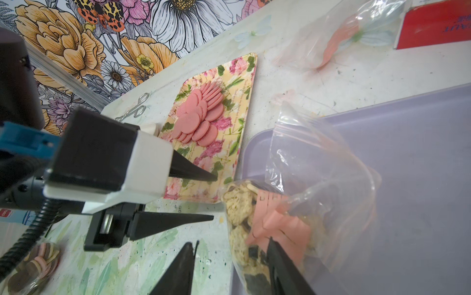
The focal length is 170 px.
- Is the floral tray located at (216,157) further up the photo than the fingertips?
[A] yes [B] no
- [A]
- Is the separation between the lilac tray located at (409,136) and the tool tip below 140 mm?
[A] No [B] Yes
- [A]
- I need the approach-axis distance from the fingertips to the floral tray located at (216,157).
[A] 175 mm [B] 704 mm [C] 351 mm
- [A]
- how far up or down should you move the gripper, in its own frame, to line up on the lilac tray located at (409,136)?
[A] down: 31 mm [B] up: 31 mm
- [B]
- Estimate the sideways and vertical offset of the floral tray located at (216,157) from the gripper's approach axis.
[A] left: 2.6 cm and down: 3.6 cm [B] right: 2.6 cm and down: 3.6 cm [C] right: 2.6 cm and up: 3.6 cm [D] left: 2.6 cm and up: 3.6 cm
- [A]
